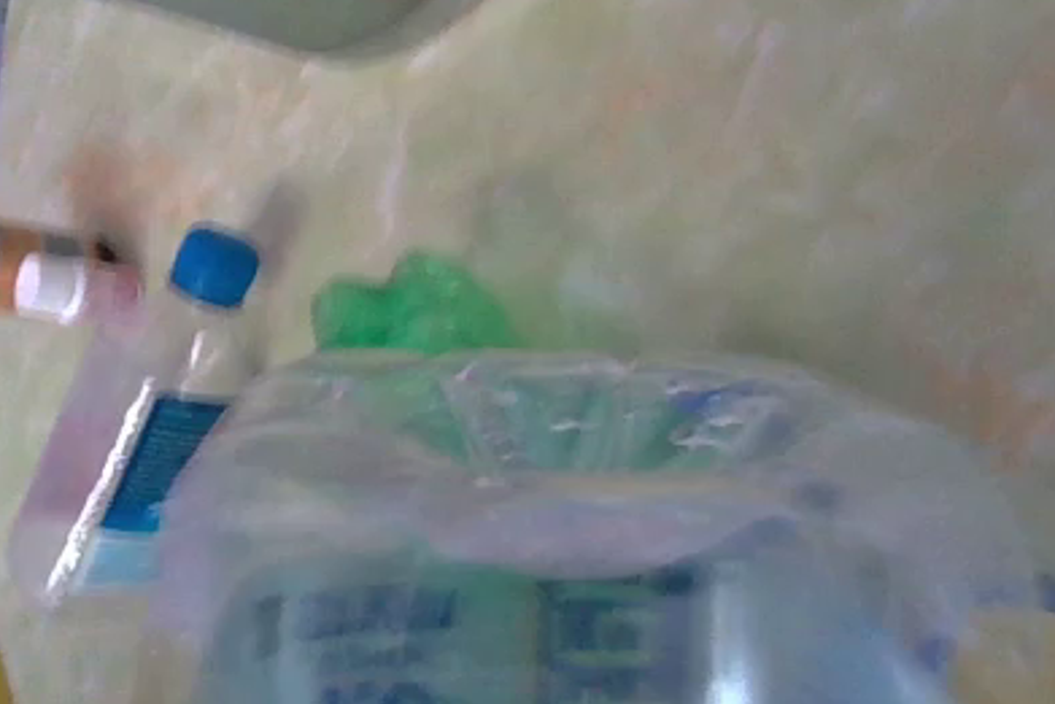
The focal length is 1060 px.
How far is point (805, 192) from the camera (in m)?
0.260
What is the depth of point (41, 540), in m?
0.404
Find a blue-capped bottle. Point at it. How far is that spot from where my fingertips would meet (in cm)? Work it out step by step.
Where the fingertips would meet: at (477, 674), depth ~ 9.3 cm
Blue-capped bottle: at (87, 538), depth ~ 39.1 cm
Ahead = object depth - fingertip depth = 39.1 - 9.3 = 29.8 cm
Right of the fingertips ~ -14.0 cm
Down from the fingertips ~ 6.6 cm
Total distance = sqrt(ahead**2 + right**2 + down**2) = sqrt(29.8**2 + (-14.0)**2 + 6.6**2) = 33.6 cm
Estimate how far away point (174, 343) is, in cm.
45.6
